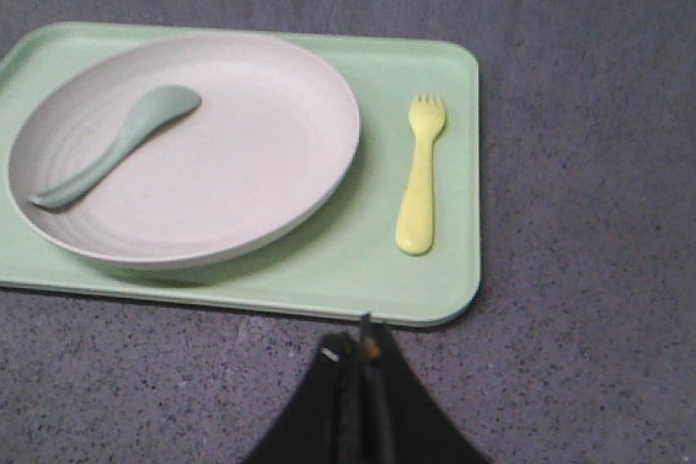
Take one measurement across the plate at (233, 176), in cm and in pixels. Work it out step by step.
True size ≈ 22.0 cm
Opposite edges: (9, 185), (359, 117)
Size in the image = √((359 − 9)² + (185 − 117)²) = 357 px
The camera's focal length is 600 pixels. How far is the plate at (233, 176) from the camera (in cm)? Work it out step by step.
Distance from the camera = focal length × true size / size in the image = 600 × 22.0 / 357 = 37.0 cm
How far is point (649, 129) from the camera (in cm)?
43.3
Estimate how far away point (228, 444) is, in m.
0.285
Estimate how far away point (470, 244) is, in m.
0.358
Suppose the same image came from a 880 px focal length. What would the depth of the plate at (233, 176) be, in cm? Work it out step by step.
Distance from the camera = focal length × true size / size in the image = 880 × 22.0 / 357 = 54.2 cm
